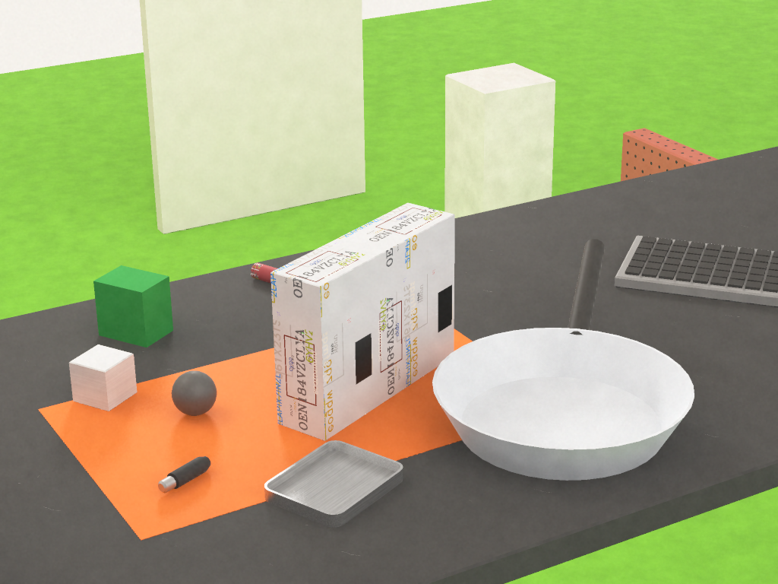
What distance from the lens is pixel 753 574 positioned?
9.174ft

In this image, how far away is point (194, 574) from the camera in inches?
47.55

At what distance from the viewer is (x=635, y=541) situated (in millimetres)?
2898

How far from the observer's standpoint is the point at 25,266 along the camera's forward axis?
415.2 centimetres

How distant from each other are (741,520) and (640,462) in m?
1.71

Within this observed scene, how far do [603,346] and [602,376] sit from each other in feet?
0.10

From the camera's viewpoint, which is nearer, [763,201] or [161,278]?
[161,278]

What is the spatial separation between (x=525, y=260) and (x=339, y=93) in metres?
2.77

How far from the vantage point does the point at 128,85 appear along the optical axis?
18.786ft

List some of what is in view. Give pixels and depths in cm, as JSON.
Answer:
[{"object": "plug", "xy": [185, 474], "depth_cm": 132.4}, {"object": "ball", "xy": [194, 393], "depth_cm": 141.9}]

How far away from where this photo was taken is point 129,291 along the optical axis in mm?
1563

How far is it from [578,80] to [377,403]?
441.2cm

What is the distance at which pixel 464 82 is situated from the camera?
3708 mm

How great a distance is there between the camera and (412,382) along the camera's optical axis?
1499 mm

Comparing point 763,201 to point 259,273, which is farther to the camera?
point 763,201

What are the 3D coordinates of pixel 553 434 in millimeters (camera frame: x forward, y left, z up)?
(1396, -152, -131)

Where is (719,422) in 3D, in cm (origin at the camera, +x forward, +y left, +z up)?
(142.2, -31.1, -12.2)

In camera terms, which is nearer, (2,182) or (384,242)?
(384,242)
